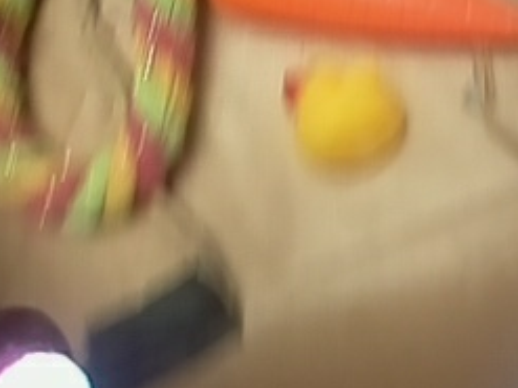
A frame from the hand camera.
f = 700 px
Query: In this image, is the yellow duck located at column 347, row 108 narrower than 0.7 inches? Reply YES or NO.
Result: NO
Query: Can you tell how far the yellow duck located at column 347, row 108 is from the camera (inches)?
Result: It's about 7.7 inches away.
